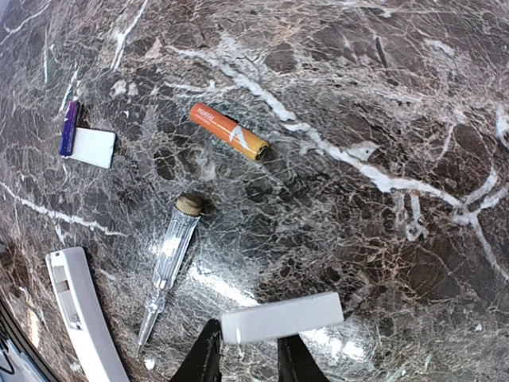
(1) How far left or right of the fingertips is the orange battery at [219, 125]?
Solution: 1.3 cm to the left, roughly.
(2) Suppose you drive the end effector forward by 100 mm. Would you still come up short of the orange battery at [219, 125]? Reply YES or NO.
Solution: NO
